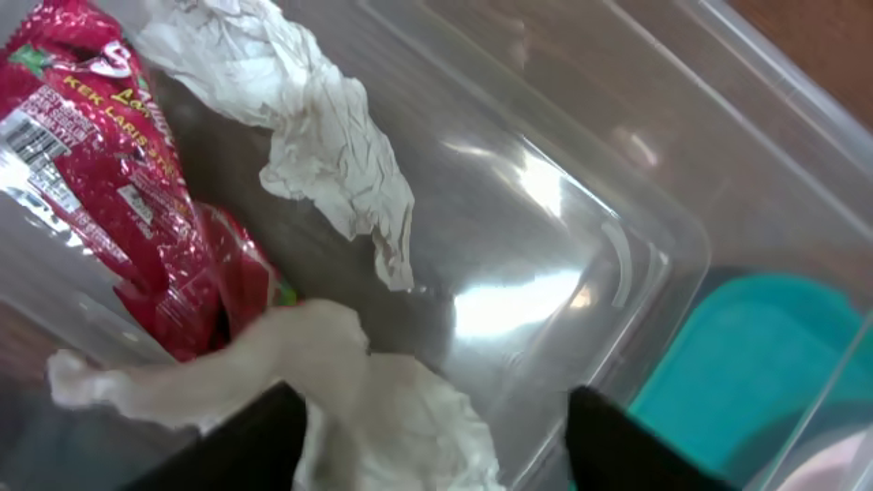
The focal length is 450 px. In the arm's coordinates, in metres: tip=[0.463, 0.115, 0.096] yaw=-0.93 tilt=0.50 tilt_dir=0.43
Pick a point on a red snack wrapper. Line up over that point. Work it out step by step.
Red snack wrapper: at (123, 177)
Spot straight below the gripper: (409, 333)
Offset right in the picture ≈ -0.100 m
Offset up in the picture ≈ 0.058 m
Picture right, in the arm's axes = (cos(yaw), sin(yaw)) = (cos(-0.93), sin(-0.93)) = (0.598, -0.802)
Picture up, in the arm's axes = (-sin(yaw), cos(yaw)) = (0.802, 0.598)
Move = offset right × picture right + offset up × picture up = -0.100 × (0.598, -0.802) + 0.058 × (0.802, 0.598) = (-0.013, 0.115) m
New position = tip + move = (0.463, 0.115) + (-0.013, 0.115) = (0.450, 0.230) m
Length of the move = √((-0.013)² + 0.115²) = 0.116 m
Lined up already (within 0.02 m)? 0.116 ≥ 0.02, so no
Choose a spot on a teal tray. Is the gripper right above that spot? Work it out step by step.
Teal tray: at (764, 356)
Spot straight below the gripper: (409, 333)
Offset right in the picture ≈ 0.166 m
Offset up in the picture ≈ -0.013 m
Picture right, in the arm's axes = (cos(yaw), sin(yaw)) = (cos(-0.93), sin(-0.93)) = (0.598, -0.802)
Picture up, in the arm's axes = (-sin(yaw), cos(yaw)) = (0.802, 0.598)
Move = offset right × picture right + offset up × picture up = 0.166 × (0.598, -0.802) + (-0.013) × (0.802, 0.598) = (0.089, -0.141) m
New position = tip + move = (0.463, 0.115) + (0.089, -0.141) = (0.552, -0.026) m
Length of the move = √(0.089² + (-0.141)²) = 0.167 m
Lined up (within 0.02 m)? 0.167 ≥ 0.02, so no
